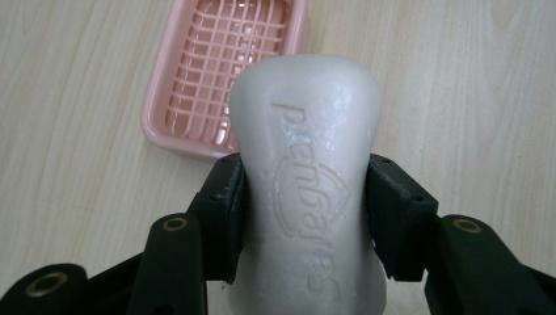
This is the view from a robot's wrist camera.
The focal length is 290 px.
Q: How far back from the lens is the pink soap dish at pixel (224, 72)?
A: ~0.19 m
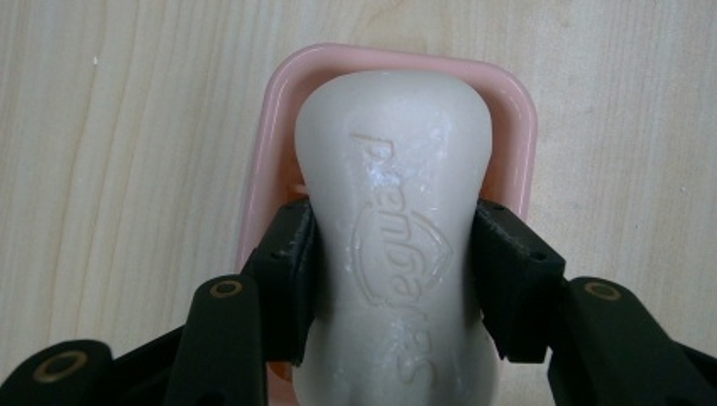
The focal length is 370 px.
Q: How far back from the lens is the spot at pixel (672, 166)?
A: ~0.14 m
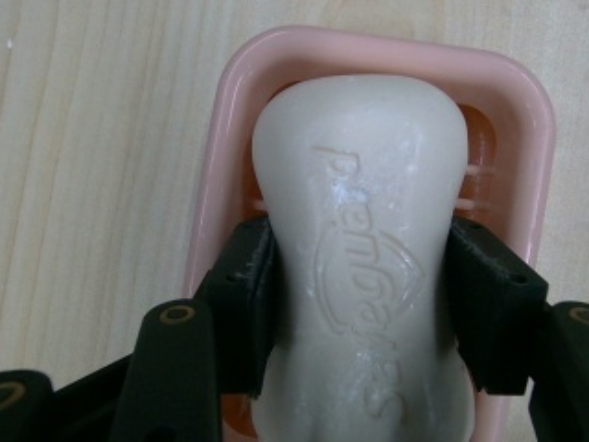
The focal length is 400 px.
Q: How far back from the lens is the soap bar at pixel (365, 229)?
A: ~0.07 m
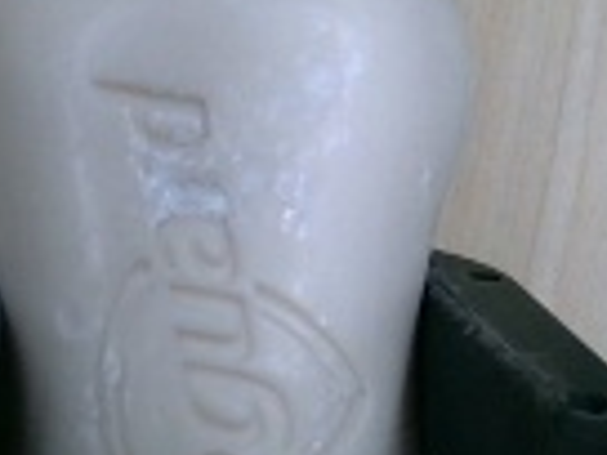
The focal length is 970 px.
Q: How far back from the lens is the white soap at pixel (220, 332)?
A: ~0.07 m
